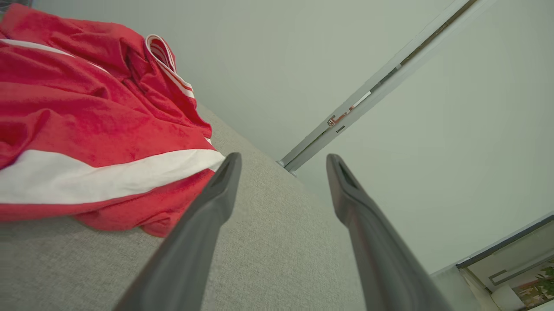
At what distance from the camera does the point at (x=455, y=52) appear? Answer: I'd say 24.2 in.
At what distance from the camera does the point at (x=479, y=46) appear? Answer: I'd say 23.6 in.
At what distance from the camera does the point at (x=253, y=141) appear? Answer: I'd say 31.1 in.
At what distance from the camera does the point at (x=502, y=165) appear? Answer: I'd say 30.3 in.
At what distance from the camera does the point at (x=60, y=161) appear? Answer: I'd say 5.7 in.
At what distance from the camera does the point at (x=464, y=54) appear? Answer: I'd say 24.2 in.
